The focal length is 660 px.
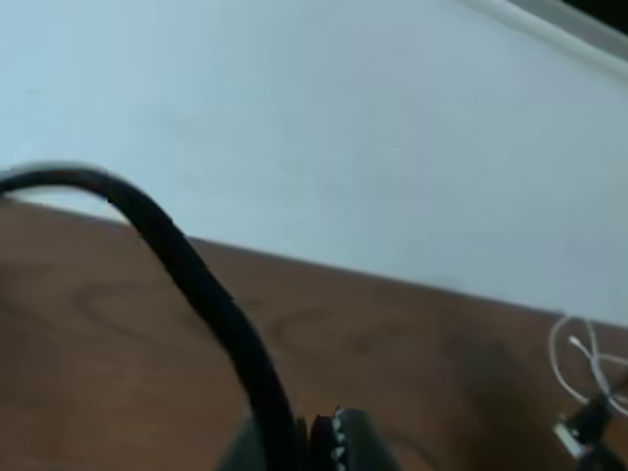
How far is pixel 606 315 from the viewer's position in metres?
1.042

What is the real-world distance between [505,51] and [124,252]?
16.18 inches

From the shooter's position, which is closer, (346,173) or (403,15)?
(403,15)

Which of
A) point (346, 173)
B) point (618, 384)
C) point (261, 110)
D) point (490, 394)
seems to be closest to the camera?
point (261, 110)

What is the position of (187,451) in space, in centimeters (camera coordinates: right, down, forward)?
(-10.7, 18.3, 56.5)

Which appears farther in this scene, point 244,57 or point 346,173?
point 346,173

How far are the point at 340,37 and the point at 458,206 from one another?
0.930 ft

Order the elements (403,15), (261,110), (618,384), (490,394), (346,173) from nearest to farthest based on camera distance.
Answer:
(403,15)
(261,110)
(346,173)
(490,394)
(618,384)

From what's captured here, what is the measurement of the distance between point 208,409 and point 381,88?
330 mm

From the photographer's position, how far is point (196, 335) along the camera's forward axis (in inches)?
25.30

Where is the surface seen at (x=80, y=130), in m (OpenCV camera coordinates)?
(-0.206, -0.093, 0.576)

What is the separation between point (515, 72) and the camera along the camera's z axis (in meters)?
0.614

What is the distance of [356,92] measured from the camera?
1.964 feet

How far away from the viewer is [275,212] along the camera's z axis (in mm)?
709

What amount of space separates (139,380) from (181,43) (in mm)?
292

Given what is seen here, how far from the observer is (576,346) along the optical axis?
3.194 feet

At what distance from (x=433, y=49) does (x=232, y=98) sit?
0.598 ft

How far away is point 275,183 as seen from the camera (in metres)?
0.674

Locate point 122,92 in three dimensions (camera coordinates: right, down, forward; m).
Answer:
(-0.162, -0.122, 0.553)

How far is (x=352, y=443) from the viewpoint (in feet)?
0.264

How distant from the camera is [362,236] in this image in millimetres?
769

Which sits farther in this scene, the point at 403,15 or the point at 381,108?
the point at 381,108

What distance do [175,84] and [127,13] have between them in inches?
3.00
